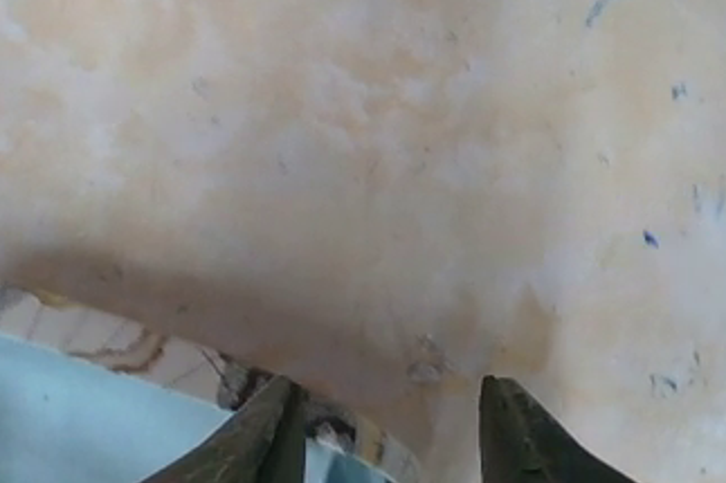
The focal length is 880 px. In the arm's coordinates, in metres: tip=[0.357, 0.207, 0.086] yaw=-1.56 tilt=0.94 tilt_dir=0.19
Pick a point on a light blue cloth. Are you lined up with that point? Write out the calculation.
Light blue cloth: at (25, 423)
Going straight down, the gripper lands at: (466, 370)
Gap right in the image ≈ -0.115 m
Gap up in the image ≈ -0.017 m
Image right, in the arm's axes = (cos(yaw), sin(yaw)) = (cos(-1.56), sin(-1.56)) = (0.011, -1.000)
Image up, in the arm's axes = (-sin(yaw), cos(yaw)) = (1.000, 0.011)
Move = gap right × image right + gap up × image up = -0.115 × (0.011, -1.000) + (-0.017) × (1.000, 0.011) = (-0.018, 0.115) m
Target = tip + move = (0.357, 0.207) + (-0.018, 0.115) = (0.339, 0.322) m
Length of the move = √((-0.018)² + 0.115²) = 0.116 m
Lined up (within 0.02 m)? 0.116 ≥ 0.02, so no
